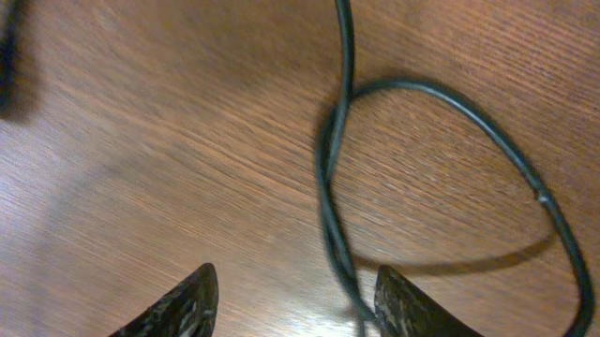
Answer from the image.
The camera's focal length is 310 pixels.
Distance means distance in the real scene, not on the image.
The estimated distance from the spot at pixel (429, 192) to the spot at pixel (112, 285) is 180mm.
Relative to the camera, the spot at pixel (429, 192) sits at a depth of 156mm.
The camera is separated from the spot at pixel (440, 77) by 149mm.
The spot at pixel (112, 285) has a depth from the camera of 169mm.
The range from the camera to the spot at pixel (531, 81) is 148mm.
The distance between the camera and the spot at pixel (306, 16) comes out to 149mm.
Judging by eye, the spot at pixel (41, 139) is 161mm from the camera.
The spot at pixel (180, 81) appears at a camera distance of 155mm.
